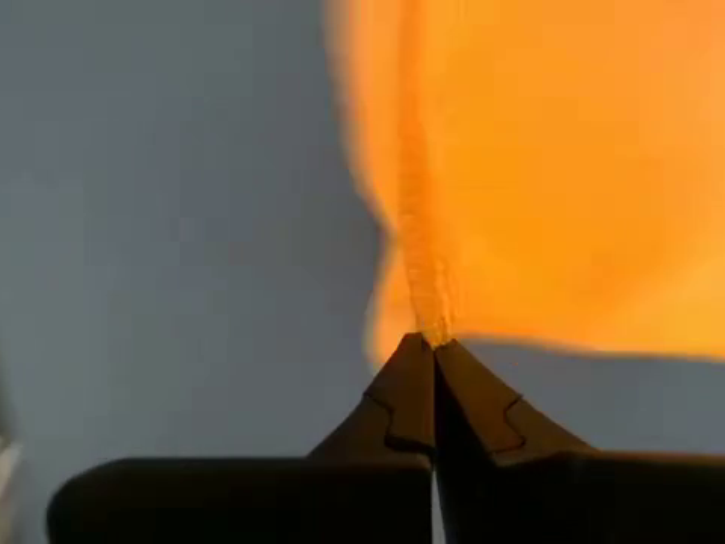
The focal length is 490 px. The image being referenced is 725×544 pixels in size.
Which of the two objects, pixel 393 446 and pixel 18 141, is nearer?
pixel 393 446

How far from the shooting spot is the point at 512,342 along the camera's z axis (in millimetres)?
163

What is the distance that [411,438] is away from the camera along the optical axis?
0.204ft

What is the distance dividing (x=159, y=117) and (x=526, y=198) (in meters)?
0.126

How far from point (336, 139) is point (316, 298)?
0.177ft

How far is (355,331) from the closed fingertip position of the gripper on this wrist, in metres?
0.066

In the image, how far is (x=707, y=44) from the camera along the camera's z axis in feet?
0.430

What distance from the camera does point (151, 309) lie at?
0.187 meters

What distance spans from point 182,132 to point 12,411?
148 millimetres

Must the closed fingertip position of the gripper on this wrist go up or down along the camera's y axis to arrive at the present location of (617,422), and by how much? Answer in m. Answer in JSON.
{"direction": "down", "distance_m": 0.032}

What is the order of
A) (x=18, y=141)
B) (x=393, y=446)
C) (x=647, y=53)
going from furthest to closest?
(x=18, y=141) > (x=647, y=53) > (x=393, y=446)

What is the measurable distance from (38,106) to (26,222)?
0.044m

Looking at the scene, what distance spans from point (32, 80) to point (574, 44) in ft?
0.602

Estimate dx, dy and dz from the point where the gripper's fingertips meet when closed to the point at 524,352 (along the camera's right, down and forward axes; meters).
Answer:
(0.041, 0.008, 0.054)

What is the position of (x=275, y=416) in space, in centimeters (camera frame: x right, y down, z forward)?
(-3.3, 5.4, 18.5)

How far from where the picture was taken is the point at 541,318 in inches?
6.26

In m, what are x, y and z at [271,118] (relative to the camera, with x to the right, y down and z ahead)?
(-0.030, -0.050, 0.160)

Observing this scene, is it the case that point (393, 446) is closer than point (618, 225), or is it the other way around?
point (393, 446)

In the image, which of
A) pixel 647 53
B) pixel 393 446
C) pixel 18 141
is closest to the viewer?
pixel 393 446

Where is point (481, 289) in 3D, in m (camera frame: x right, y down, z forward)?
(0.039, 0.006, 0.160)

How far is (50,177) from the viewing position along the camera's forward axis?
0.185m

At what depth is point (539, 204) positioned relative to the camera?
5.92 inches

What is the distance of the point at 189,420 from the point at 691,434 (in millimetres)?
182

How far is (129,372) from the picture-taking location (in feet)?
0.643

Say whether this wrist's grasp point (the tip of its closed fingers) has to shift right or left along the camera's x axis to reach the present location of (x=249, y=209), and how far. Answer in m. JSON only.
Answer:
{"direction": "left", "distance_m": 0.052}

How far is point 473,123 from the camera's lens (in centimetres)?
14.9

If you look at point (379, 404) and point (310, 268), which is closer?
point (379, 404)
